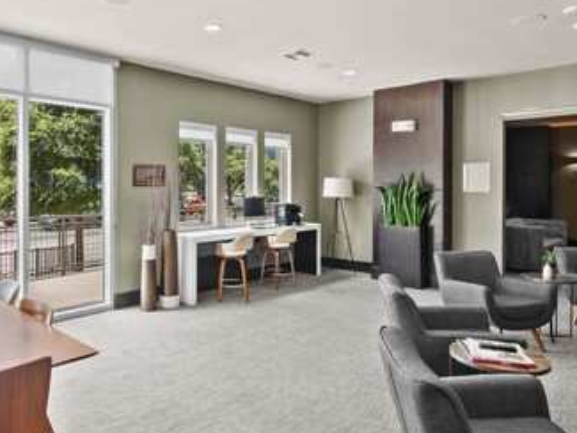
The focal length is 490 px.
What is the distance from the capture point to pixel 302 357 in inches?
168

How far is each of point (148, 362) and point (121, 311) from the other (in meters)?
1.71

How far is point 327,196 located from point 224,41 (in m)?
3.90

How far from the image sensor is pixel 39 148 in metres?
4.92

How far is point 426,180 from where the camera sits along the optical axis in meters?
7.41

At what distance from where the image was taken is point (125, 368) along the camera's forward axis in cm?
379

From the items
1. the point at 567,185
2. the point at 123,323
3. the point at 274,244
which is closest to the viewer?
the point at 123,323

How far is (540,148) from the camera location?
32.6ft

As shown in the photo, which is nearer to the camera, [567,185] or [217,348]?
[217,348]

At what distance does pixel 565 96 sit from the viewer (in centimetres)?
663

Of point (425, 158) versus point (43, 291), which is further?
point (425, 158)

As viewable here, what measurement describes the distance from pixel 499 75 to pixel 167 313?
17.5 feet

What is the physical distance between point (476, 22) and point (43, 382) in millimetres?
4539

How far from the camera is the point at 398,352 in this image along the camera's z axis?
79.9 inches

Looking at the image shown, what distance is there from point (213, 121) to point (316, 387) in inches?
167

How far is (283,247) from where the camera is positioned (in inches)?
280

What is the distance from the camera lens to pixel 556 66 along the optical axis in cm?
661

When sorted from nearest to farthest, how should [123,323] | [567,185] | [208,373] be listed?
[208,373] < [123,323] < [567,185]

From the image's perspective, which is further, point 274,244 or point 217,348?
point 274,244

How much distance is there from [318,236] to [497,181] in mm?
2634

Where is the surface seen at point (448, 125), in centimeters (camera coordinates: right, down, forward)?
(216, -130, 730)

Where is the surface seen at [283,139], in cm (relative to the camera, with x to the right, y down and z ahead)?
(-14, -130, 823)

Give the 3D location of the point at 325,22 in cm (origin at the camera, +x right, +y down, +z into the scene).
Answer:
(31, -175, 443)
